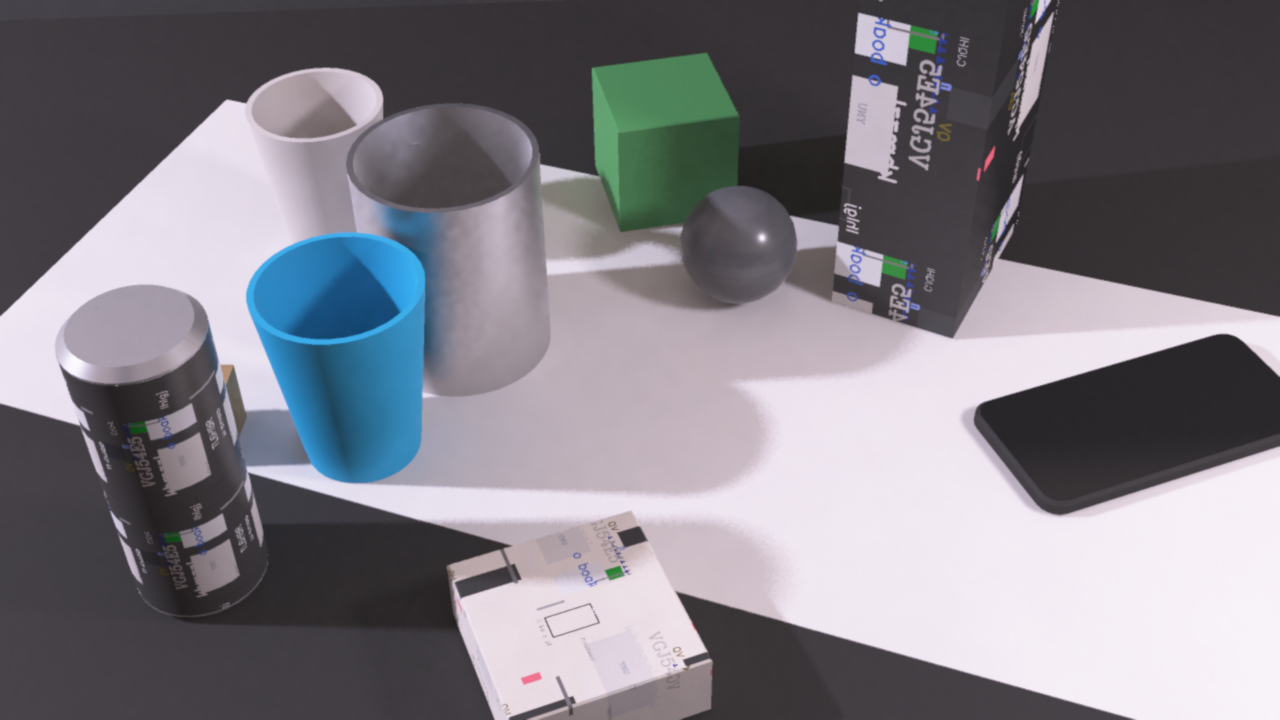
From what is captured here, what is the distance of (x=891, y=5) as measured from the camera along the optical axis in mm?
644

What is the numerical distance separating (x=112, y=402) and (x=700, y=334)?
298 mm

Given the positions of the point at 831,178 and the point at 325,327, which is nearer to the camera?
the point at 325,327

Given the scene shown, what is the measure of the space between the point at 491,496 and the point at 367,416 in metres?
0.07

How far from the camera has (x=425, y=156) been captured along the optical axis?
717 mm

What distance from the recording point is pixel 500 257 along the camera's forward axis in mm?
669

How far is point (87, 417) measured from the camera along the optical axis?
1.794 ft

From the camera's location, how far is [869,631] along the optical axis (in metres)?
0.61

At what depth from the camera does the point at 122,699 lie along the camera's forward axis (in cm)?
58.9

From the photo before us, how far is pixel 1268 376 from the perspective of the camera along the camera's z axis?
704 mm

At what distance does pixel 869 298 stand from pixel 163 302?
341mm

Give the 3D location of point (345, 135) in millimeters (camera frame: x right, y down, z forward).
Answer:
(-138, -105, 724)

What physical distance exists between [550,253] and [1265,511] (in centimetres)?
35.9

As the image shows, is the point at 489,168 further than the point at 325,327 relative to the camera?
Yes

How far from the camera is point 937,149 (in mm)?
677

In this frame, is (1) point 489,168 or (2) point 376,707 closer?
(2) point 376,707

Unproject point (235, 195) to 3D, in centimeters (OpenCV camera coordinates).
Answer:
(-21.7, -8.8, 83.2)

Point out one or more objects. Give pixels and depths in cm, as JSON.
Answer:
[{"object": "phone", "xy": [1135, 423], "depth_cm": 68.3}]
